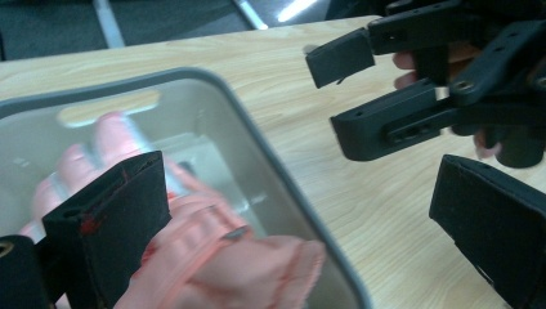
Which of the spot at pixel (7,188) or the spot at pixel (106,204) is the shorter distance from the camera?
the spot at pixel (106,204)
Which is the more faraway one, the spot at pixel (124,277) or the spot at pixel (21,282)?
the spot at pixel (124,277)
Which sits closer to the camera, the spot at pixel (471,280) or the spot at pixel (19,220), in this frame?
the spot at pixel (19,220)
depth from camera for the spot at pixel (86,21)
131.9 cm
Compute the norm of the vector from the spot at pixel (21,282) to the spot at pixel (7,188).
23.1 cm
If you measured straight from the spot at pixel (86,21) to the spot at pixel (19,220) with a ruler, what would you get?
147.4 cm
